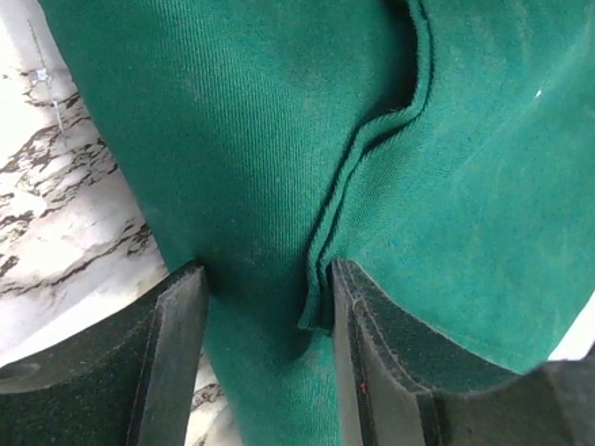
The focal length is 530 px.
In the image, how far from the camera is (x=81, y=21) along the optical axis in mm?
114

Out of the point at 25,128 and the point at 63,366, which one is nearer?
the point at 63,366

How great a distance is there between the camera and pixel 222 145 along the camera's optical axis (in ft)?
0.394

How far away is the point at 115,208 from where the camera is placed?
0.501 ft

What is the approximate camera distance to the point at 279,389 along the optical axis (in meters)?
0.150

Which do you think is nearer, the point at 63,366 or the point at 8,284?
the point at 63,366

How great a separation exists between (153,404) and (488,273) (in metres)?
0.146

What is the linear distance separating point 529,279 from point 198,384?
0.141 metres

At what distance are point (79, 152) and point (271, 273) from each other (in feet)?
0.202

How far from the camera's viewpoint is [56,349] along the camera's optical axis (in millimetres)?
85

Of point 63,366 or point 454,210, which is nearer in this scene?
point 63,366

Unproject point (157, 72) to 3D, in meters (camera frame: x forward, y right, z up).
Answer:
(0.115, -0.031, 0.033)

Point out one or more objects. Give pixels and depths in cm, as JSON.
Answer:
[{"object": "drape", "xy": [260, 77], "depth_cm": 11.8}]

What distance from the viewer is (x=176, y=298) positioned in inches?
4.54

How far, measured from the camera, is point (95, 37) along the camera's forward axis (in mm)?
115

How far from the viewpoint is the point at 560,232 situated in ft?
0.791

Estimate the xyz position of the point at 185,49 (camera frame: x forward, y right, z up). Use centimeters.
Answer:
(11.2, -2.4, 3.7)

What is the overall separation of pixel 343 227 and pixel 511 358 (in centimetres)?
12.6
